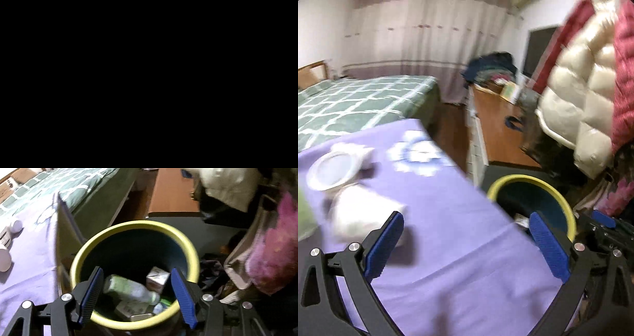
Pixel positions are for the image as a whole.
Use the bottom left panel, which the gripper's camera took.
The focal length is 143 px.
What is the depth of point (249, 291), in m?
0.196
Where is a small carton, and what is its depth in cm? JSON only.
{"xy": [158, 280], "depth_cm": 35.3}
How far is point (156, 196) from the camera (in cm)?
67.7
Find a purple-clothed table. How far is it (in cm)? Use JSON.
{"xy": [22, 268], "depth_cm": 21.5}
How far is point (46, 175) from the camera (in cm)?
213.8
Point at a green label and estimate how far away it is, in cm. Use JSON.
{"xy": [131, 289], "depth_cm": 33.7}
